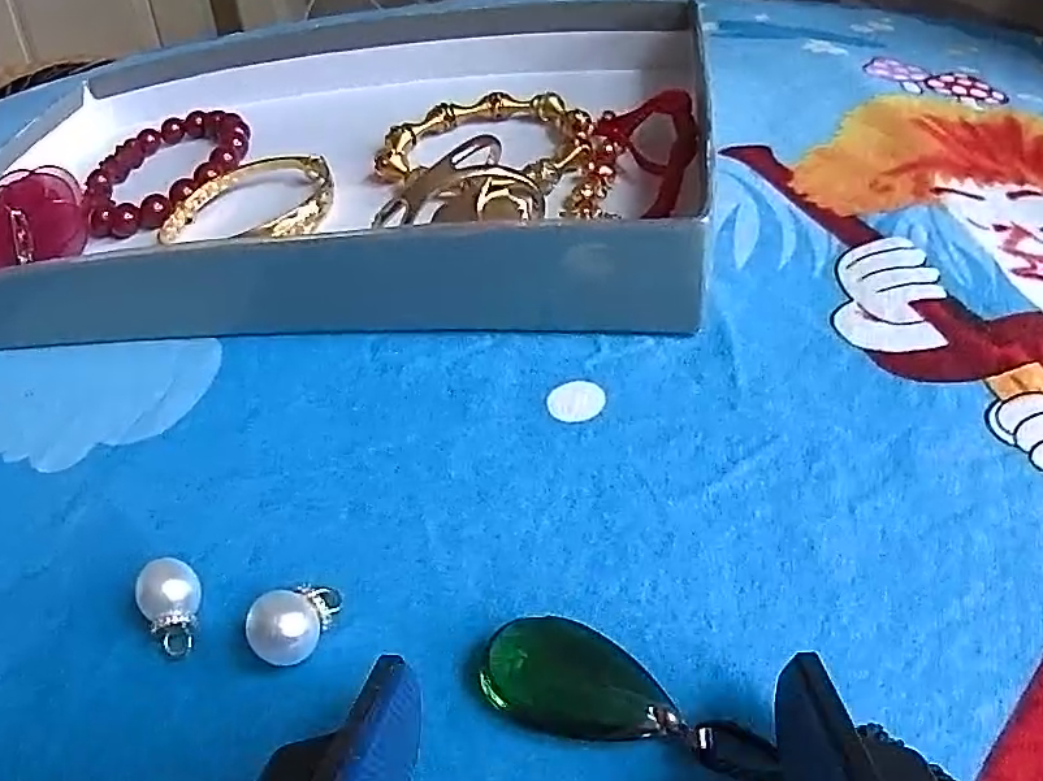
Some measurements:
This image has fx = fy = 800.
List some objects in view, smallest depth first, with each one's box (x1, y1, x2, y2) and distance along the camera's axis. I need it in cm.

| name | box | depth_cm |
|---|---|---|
| green teardrop pendant | [479, 617, 683, 742] | 12.8 |
| white pearl earring | [244, 586, 342, 667] | 13.2 |
| white pearl earring | [134, 557, 203, 659] | 13.8 |
| gold bangle | [375, 91, 593, 227] | 22.2 |
| red cord bracelet | [593, 90, 701, 218] | 23.4 |
| red bead bracelet | [83, 109, 251, 239] | 26.6 |

